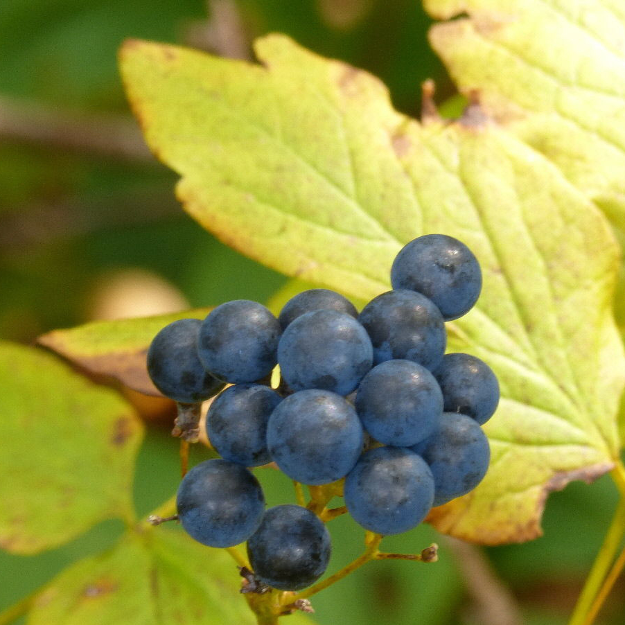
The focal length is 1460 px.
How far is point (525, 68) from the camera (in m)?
0.169
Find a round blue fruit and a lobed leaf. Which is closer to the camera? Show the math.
Round blue fruit: at (314, 436), depth ≈ 12.4 cm
Lobed leaf: at (383, 193), depth ≈ 16.2 cm
Comparison: 12.4 < 16.2
Closer to the camera: round blue fruit
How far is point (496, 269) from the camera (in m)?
0.161
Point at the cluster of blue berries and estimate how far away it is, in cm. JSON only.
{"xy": [331, 409], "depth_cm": 12.5}
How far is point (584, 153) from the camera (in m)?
0.168
